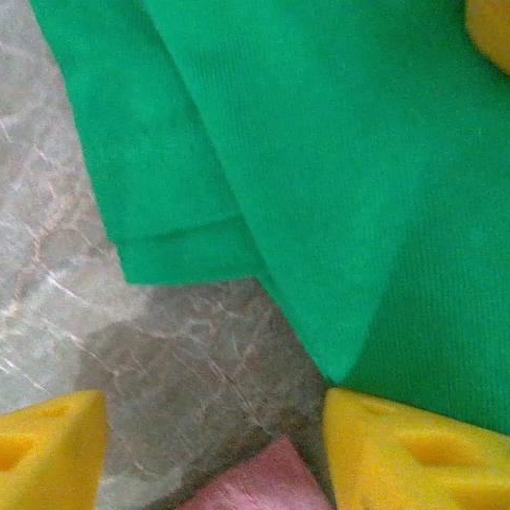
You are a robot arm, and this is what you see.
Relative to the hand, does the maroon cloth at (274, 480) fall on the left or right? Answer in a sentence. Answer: In this image, the maroon cloth sits on the gripper's right.
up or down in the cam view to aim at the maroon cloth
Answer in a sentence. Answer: To point straight at the maroon cloth, the robot's hand shifts in its camera picture down.
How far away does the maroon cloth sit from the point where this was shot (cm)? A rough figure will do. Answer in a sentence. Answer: Relative to the camera, the maroon cloth sits at a depth of 10 centimetres.
